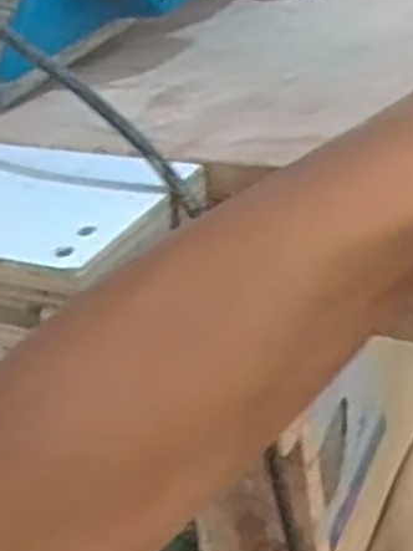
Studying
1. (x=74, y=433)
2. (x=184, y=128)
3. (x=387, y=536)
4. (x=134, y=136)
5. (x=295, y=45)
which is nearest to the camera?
(x=74, y=433)

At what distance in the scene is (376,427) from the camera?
84.0 centimetres

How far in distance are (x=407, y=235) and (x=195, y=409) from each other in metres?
0.08

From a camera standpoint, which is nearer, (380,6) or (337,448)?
(380,6)

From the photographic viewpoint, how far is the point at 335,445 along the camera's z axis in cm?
76.2

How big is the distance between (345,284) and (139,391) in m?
0.07

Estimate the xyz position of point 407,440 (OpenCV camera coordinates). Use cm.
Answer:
(22.6, 18.5, 102.9)

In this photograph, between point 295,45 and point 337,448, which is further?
point 337,448

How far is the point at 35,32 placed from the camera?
1.483 ft

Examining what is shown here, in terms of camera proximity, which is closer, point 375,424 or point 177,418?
point 177,418

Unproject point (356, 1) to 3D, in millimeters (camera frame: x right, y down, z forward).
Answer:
(90, -165, 528)

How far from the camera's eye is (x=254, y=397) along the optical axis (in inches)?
10.60

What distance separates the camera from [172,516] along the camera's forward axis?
28.2 centimetres

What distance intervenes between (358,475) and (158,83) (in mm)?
478

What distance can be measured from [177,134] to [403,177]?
146 millimetres

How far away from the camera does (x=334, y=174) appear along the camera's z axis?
26.2 centimetres

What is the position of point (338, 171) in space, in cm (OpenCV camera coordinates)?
(3.9, -3.1, 26.2)

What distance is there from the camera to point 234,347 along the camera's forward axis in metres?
0.26

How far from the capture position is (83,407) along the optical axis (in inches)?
10.05

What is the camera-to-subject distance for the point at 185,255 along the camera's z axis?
25.9cm

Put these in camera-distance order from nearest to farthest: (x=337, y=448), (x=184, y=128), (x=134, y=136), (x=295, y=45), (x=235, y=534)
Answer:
(x=134, y=136) < (x=184, y=128) < (x=295, y=45) < (x=235, y=534) < (x=337, y=448)

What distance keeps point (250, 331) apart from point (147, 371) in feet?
0.10

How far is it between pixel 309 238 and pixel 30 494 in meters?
0.10
